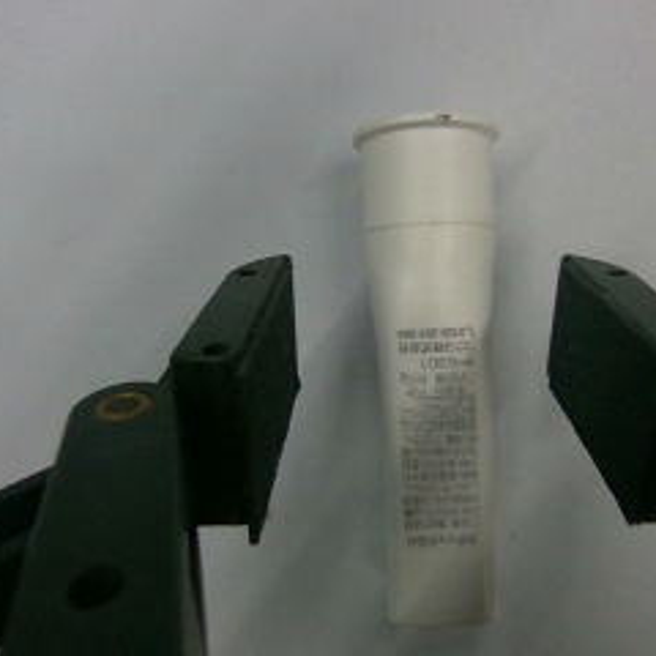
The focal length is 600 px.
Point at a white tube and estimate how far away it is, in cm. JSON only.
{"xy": [427, 168], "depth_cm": 10.2}
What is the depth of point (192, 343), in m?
0.075
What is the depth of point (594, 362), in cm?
8.9
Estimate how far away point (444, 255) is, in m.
0.104
